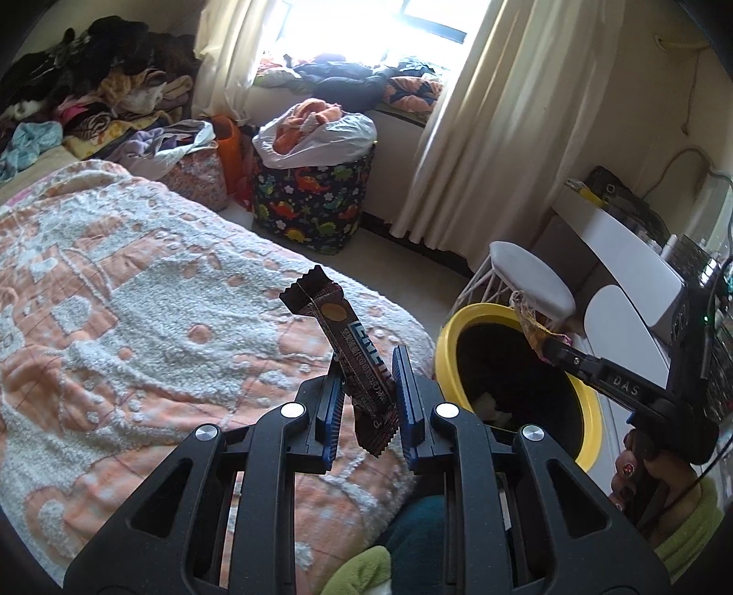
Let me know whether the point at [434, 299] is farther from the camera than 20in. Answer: Yes.
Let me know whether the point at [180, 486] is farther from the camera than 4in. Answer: No.
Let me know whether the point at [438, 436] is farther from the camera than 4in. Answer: No.
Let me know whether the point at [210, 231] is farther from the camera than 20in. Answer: No.
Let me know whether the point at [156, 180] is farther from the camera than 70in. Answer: No.
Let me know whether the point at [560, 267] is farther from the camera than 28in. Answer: Yes.
